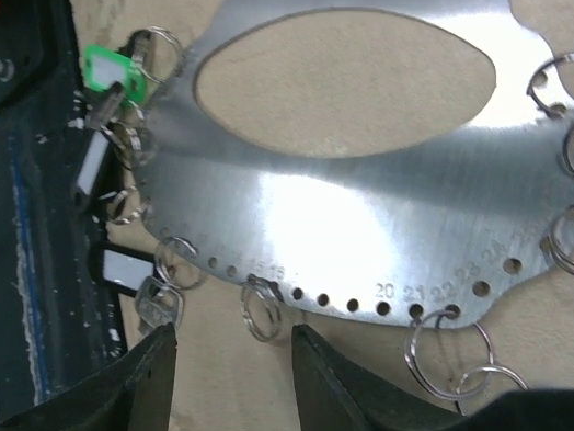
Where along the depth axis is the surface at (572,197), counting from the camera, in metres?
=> approx. 0.126 metres
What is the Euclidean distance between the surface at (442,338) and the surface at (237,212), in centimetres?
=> approx. 8.4 centimetres
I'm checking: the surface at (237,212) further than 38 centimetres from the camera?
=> no
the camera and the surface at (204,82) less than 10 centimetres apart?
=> no
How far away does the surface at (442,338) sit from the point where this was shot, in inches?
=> approx. 5.4 inches
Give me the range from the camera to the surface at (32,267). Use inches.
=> approx. 9.6 inches
